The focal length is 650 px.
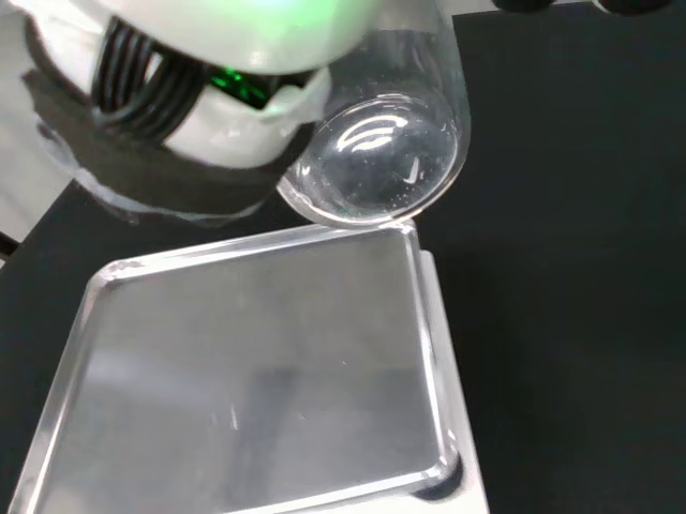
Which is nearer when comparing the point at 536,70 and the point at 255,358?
the point at 255,358

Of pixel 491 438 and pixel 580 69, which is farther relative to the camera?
pixel 580 69

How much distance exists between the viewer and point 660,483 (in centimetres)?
30.3

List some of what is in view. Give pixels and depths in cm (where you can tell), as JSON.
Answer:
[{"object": "balance pan", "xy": [258, 375], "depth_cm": 30.9}, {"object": "beaker", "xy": [391, 150]}]

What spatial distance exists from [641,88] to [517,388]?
0.963 ft

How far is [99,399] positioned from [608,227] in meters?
0.315

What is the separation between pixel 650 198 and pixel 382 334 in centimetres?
22.9

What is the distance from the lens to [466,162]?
1.627 feet

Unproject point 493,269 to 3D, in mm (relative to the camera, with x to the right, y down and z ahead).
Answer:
(93, 7, 415)

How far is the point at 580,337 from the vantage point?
36.6cm

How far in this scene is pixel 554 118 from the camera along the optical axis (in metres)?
0.511

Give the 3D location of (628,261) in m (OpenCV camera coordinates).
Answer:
(0.169, 0.002, 0.396)

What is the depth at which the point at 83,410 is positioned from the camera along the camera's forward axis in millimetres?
314

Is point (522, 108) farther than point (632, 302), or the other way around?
point (522, 108)

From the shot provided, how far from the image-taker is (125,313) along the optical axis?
357 millimetres

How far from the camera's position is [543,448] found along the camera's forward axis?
326mm

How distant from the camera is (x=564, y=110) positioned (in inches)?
20.28

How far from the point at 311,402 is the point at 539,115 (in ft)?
1.089
